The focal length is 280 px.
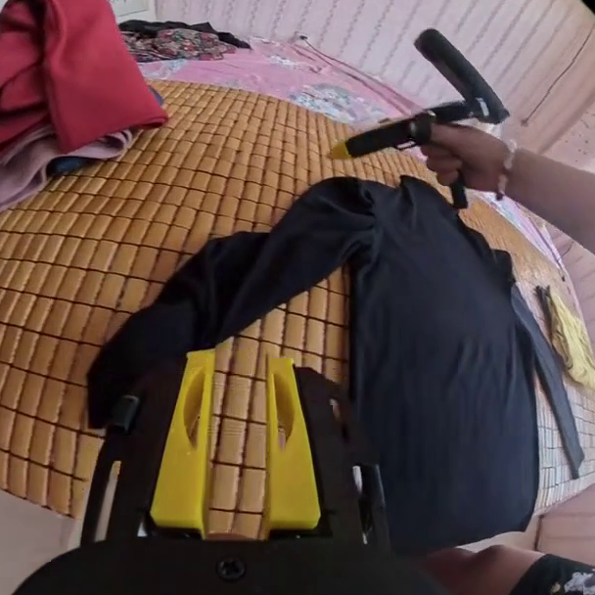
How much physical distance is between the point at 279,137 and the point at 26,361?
1.836ft

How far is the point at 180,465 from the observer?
0.061m

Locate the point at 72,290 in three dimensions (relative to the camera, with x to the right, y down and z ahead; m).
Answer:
(-0.238, -0.019, 0.235)

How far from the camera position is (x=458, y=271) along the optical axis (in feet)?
1.648

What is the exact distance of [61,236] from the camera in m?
0.259

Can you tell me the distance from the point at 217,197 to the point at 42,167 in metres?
0.256

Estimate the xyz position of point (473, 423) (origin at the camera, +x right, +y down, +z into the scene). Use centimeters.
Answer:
(26.8, 16.6, 34.1)

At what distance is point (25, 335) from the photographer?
19.3 centimetres

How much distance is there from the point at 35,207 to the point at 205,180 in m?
0.253

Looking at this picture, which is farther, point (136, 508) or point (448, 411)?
point (448, 411)

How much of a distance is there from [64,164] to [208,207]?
22.8cm

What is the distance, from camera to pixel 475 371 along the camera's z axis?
38.9cm

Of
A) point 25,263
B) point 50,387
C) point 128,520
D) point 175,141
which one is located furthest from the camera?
point 175,141

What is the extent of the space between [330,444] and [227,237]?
0.297 metres

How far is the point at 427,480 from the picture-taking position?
27.5 cm

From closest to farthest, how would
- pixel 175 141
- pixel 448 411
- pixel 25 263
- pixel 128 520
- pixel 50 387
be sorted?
pixel 128 520 < pixel 50 387 < pixel 25 263 < pixel 448 411 < pixel 175 141

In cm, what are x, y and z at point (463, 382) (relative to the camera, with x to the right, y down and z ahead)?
(25.3, 11.2, 36.7)

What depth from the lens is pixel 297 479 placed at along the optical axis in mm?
64

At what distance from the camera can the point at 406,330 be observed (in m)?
0.368

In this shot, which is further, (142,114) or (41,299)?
(142,114)

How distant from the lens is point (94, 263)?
0.258 metres

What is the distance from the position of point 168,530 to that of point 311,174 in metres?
0.518

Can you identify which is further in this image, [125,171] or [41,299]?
[125,171]
